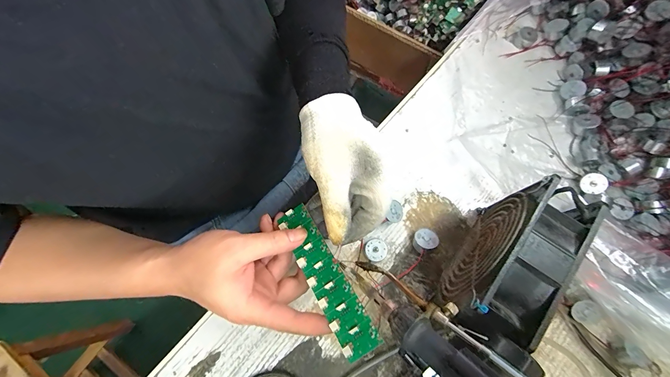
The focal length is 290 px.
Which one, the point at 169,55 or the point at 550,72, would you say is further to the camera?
the point at 550,72

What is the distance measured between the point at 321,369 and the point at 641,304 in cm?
28.1

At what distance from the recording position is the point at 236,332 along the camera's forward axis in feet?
0.984

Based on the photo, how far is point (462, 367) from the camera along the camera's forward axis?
0.527 ft

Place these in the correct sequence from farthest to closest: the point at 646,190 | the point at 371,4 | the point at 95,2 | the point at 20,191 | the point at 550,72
1. the point at 371,4
2. the point at 550,72
3. the point at 646,190
4. the point at 20,191
5. the point at 95,2

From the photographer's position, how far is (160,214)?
1.170ft

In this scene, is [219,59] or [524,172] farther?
[524,172]

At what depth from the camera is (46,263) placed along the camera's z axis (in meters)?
0.268

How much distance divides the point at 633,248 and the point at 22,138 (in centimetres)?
48.4

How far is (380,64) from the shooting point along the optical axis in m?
0.639

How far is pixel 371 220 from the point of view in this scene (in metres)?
0.251

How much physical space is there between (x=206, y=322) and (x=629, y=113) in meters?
0.508

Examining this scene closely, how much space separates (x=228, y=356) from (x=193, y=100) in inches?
10.03

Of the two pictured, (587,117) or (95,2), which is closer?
(95,2)

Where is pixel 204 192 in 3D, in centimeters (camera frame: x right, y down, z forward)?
(-16.4, 0.6, 37.1)

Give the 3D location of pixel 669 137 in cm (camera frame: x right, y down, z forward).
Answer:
(35.6, -5.4, 31.3)

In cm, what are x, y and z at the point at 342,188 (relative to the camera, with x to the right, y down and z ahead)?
(0.6, 0.0, 24.5)

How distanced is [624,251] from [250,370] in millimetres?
359

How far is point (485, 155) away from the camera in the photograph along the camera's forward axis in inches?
13.26

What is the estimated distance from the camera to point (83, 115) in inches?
8.70

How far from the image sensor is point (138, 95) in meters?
0.244

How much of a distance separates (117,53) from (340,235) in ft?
0.712

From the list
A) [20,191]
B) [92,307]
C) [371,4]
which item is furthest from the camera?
[92,307]
